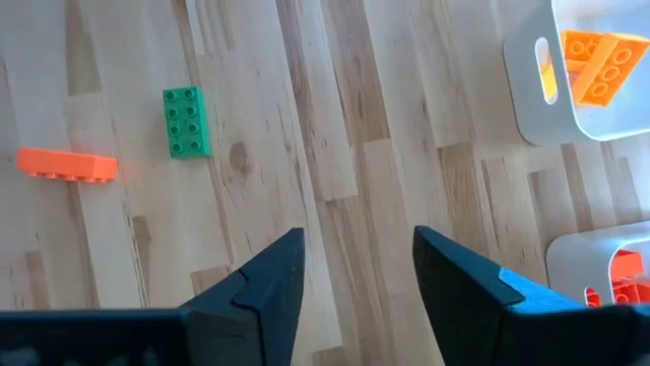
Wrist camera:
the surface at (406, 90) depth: 34.0 cm
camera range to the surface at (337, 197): 33.2 cm
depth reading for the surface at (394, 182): 33.6 cm
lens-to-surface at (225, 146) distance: 32.5 cm
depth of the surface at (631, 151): 35.4 cm
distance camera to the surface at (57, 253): 31.1 cm
